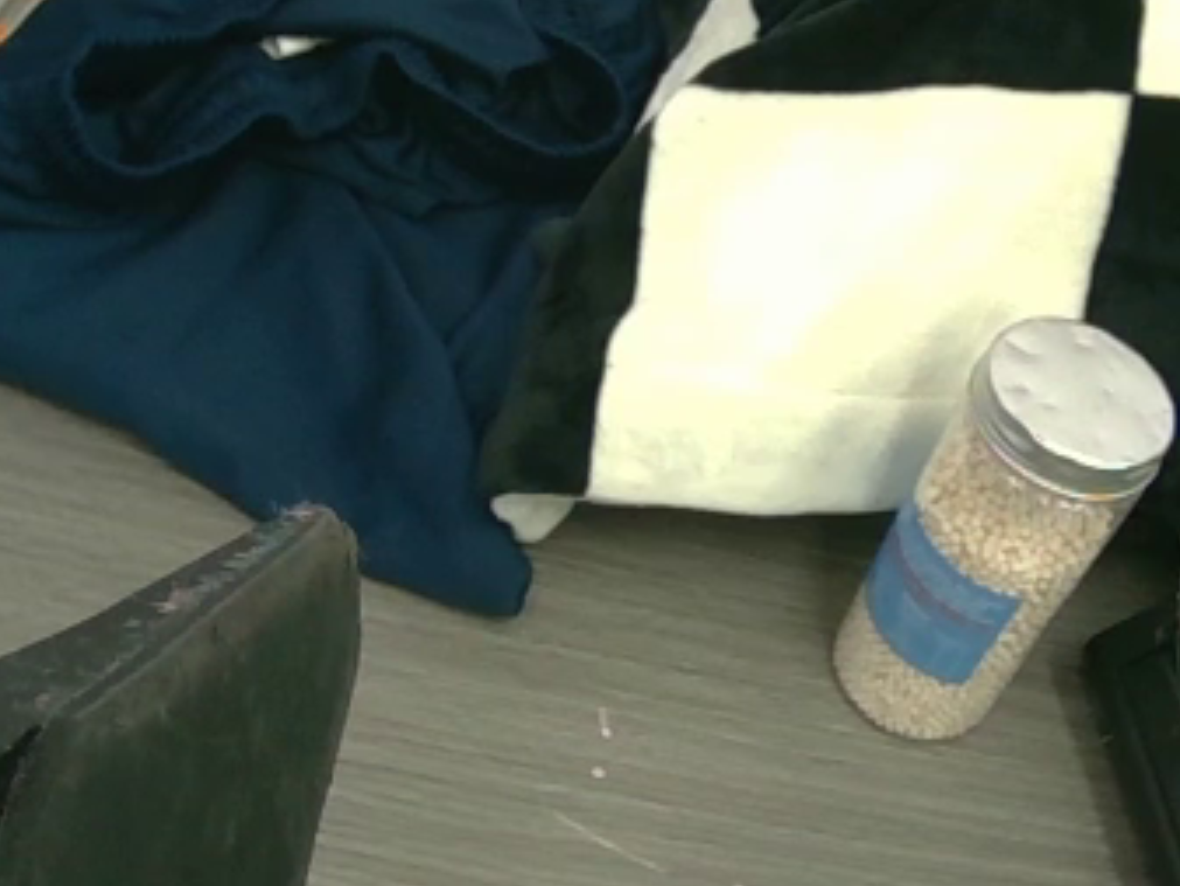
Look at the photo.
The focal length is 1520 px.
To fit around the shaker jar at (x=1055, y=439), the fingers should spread 5.3 cm.
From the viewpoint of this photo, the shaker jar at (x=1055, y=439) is 40.9 cm away.
